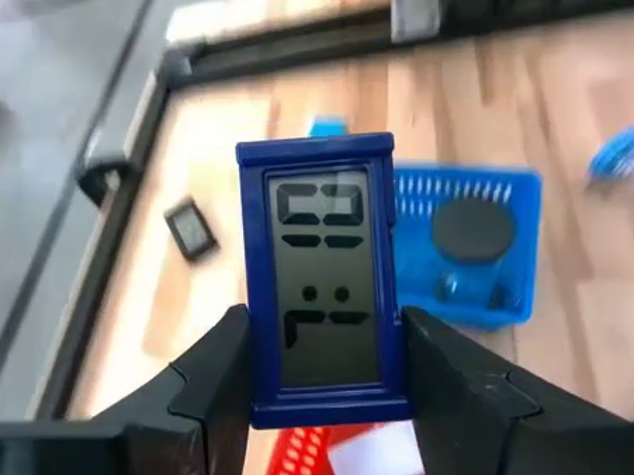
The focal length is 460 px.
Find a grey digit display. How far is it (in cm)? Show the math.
Position in the image: (321, 232)
Endpoints: (317, 174), (331, 383)
Apparent size = √((331 − 317)² + (383 − 174)²) = 209 px
Physical size ≈ 4.5 cm
Depth = focal length × physical size / apparent size = 460 × 4.5 / 209 = 9.9 cm
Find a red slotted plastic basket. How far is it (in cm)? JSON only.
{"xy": [300, 471], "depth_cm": 28.4}
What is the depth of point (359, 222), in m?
0.10
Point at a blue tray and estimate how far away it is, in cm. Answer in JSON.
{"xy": [433, 184], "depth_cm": 34.9}
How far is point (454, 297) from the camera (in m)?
0.31
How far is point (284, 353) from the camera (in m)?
0.10
